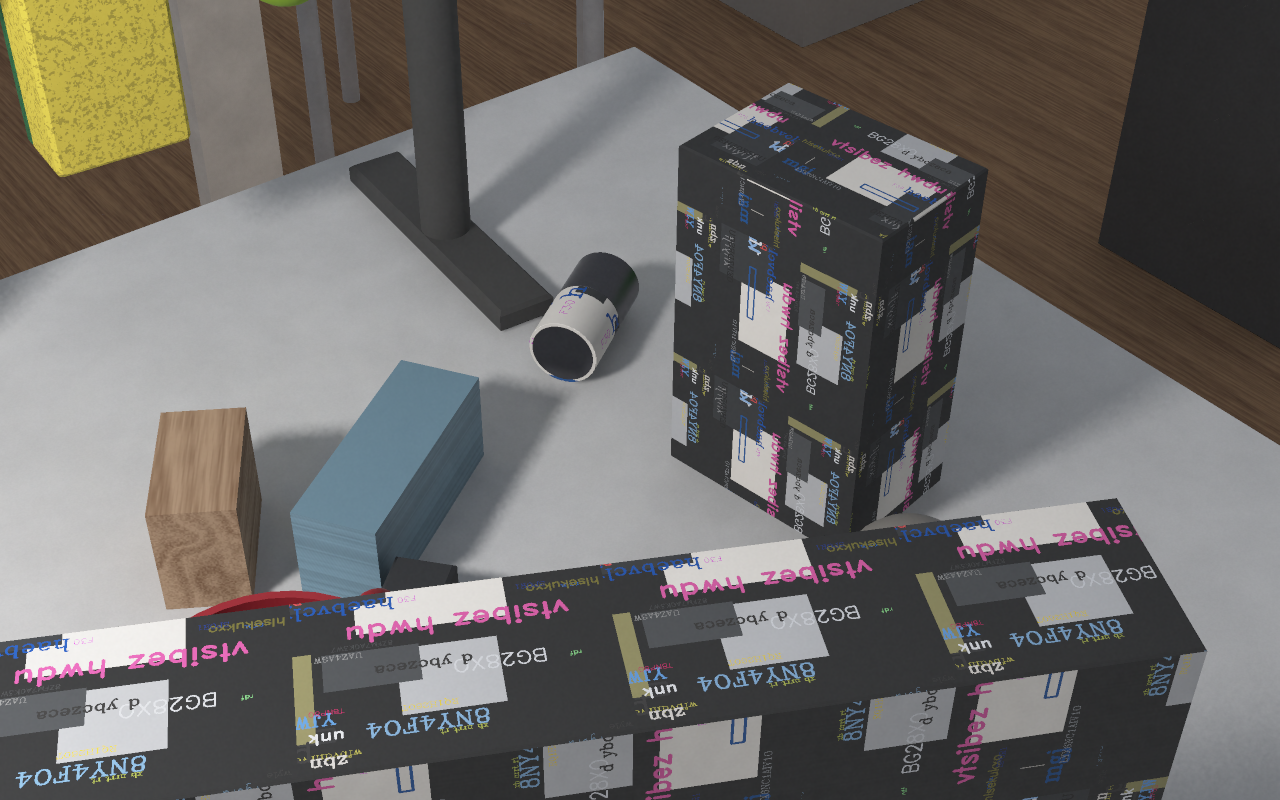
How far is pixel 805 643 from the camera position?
42.9cm

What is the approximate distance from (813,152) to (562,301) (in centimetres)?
18.1

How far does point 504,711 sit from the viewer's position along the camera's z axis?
0.411 metres

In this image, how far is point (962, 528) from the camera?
0.461m

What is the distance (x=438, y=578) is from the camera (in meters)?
0.684

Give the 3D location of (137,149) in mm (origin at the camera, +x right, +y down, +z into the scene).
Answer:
(-220, -110, 772)

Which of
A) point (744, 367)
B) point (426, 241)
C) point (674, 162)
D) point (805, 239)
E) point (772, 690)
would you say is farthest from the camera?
point (674, 162)

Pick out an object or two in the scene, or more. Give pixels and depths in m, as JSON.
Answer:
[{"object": "battery", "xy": [584, 317], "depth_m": 0.805}, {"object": "box", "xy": [819, 309], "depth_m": 0.667}]

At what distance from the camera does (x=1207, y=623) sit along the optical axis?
70.3 cm

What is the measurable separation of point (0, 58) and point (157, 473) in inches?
98.30

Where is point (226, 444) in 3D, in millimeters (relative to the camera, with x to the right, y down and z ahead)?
(-165, 18, 705)

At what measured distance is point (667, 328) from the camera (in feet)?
2.794

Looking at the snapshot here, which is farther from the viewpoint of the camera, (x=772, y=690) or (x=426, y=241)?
(x=426, y=241)

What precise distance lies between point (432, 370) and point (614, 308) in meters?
0.107

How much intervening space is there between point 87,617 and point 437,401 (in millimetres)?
164

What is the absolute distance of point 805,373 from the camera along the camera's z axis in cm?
69.0

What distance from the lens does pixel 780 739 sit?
0.419 meters

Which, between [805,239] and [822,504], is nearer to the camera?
[805,239]
